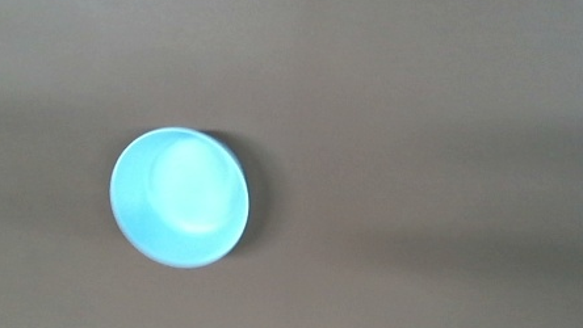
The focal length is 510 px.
Q1. Would a 100 millimetres slot accommodate the blue bowl near x=179, y=186 widthwise?
A1. No

Q2. Quick one: depth of the blue bowl near x=179, y=186? Give it in mm.
A2. 457

